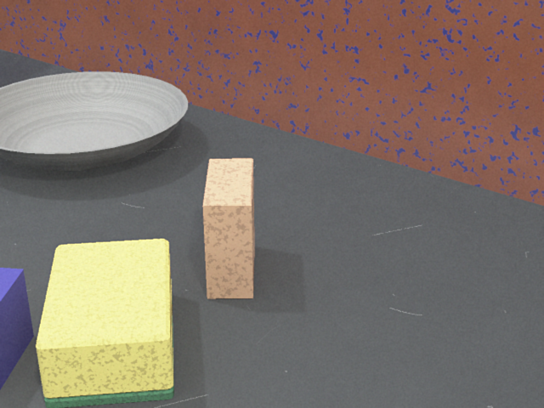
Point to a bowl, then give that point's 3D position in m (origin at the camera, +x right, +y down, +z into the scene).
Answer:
(86, 119), at (-0.168, -0.076, 0.803)

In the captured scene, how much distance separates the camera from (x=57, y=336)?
1.476 ft

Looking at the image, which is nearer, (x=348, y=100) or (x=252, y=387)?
(x=252, y=387)

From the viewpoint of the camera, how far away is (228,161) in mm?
575

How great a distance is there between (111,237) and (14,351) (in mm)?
146

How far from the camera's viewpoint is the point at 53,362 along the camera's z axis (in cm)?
44.8

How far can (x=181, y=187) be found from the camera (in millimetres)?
692

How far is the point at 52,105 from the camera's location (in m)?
0.805

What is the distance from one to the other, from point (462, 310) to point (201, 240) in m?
0.186

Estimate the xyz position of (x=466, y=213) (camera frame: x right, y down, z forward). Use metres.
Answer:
(0.142, 0.007, 0.650)

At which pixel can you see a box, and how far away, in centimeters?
(229, 229), 52.9 centimeters

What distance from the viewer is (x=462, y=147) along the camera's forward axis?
0.839m

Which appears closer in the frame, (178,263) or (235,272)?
(235,272)

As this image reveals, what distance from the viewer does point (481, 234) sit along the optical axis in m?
0.623

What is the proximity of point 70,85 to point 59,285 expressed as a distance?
1.200 feet

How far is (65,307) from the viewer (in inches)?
18.62

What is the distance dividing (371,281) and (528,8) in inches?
12.56

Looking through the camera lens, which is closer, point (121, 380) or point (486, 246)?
point (121, 380)

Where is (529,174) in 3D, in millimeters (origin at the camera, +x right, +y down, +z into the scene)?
(233, -27, 807)
